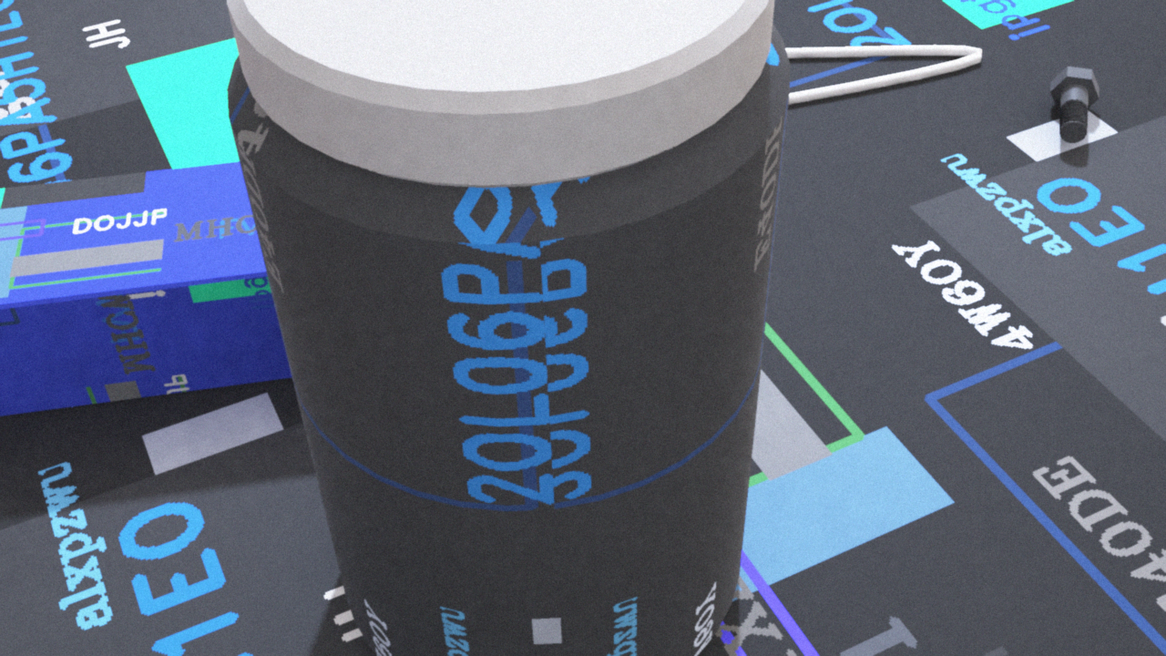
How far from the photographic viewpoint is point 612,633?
242mm

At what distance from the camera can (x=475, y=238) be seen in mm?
175

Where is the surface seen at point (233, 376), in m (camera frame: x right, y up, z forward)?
(-0.087, -0.012, 0.330)

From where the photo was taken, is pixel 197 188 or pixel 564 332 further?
pixel 197 188

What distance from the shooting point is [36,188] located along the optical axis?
13.20 inches

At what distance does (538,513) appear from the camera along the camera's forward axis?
0.214 m

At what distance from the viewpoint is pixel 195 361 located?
1.065 ft

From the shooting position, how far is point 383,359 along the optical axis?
0.195 meters

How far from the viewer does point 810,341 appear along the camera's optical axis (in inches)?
13.42

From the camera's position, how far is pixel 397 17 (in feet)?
0.583

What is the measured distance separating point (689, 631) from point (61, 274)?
0.551 feet

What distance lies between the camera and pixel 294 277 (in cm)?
19.7

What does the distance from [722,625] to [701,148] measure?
13.1 centimetres

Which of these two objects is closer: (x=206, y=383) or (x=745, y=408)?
(x=745, y=408)

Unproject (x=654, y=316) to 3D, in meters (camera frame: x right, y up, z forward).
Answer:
(0.010, 0.002, 0.191)

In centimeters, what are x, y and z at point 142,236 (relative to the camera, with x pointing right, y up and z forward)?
(-10.6, 2.2, 32.1)

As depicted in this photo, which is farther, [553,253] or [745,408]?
[745,408]

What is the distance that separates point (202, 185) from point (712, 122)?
19.1 centimetres

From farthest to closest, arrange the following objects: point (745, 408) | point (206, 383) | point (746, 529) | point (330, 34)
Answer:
point (206, 383) → point (746, 529) → point (745, 408) → point (330, 34)

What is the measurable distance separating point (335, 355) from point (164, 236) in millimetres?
137

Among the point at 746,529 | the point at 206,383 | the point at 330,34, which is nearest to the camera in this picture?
the point at 330,34

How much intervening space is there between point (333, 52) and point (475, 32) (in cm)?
1.8

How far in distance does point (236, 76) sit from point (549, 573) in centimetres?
9.5
